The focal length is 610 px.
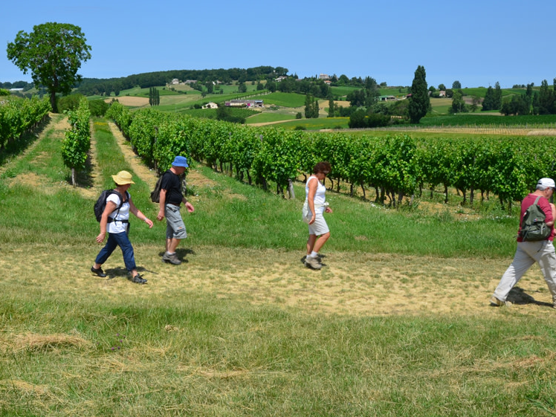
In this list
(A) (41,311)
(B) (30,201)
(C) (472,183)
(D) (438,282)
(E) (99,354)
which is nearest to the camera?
(E) (99,354)

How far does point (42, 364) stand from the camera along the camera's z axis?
4882 mm

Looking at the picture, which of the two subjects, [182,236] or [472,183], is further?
[472,183]

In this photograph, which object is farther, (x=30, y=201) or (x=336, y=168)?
(x=336, y=168)

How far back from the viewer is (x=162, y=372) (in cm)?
492

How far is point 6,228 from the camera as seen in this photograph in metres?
12.8

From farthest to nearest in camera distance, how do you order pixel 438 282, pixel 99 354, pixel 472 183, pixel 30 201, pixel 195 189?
pixel 472 183, pixel 195 189, pixel 30 201, pixel 438 282, pixel 99 354

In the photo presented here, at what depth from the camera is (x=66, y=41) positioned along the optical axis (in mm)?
57202

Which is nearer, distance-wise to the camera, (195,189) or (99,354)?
(99,354)

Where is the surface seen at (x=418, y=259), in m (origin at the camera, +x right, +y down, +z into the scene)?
(2.70, 0.98, 12.19)

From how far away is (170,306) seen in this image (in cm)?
717

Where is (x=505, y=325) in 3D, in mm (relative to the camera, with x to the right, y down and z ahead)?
(2514, 1303, 7094)

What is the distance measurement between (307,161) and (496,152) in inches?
324

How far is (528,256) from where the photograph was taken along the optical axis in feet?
28.0

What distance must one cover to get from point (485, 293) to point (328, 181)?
2775 cm

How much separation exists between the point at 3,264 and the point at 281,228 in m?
6.58

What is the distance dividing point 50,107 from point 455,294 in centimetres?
4861

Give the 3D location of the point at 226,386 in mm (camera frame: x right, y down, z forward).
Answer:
(-402, 1379, 4683)

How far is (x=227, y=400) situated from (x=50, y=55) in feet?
191

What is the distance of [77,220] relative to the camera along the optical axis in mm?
14519

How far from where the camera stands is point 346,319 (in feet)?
23.5

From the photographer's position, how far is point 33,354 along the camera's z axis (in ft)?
16.9

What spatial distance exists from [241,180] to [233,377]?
71.5ft
